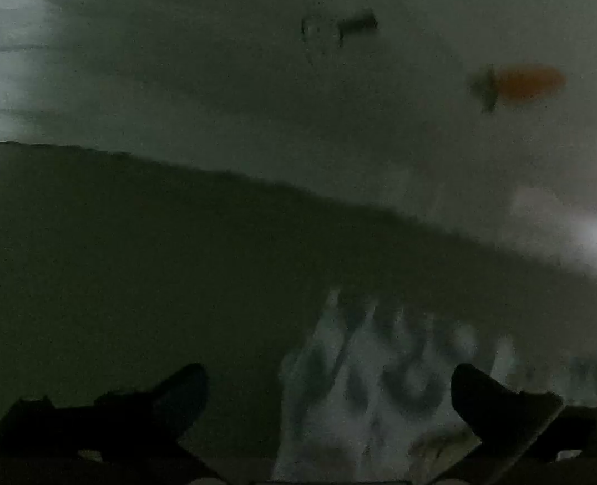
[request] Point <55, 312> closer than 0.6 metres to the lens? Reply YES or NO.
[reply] YES
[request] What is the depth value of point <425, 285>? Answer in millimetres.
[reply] Close to 310 millimetres.
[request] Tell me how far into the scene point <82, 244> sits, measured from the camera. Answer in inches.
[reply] That's 11.3 inches.
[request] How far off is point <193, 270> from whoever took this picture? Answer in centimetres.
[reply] Depth: 28.8 centimetres.
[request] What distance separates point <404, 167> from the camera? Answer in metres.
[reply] 0.330 metres.
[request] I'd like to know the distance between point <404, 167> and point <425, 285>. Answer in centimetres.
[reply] Approximately 9.8 centimetres.
